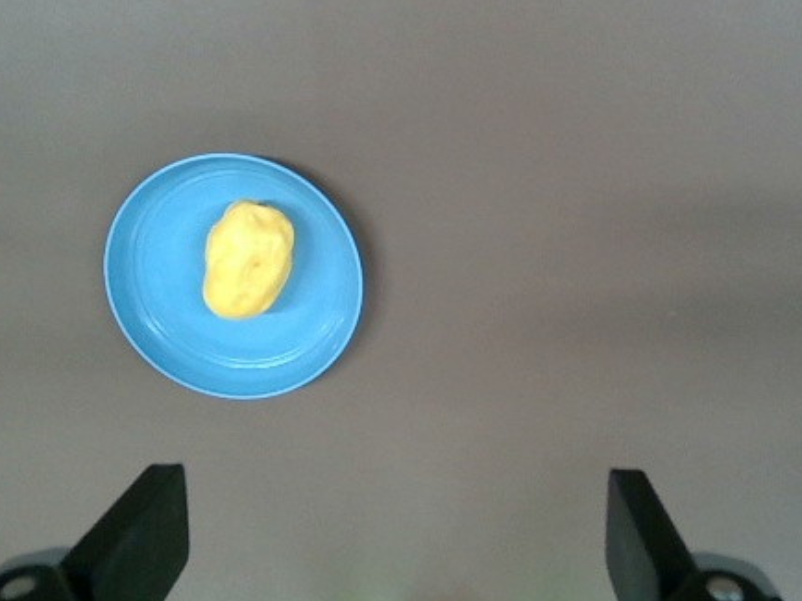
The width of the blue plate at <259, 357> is 20.0 cm.
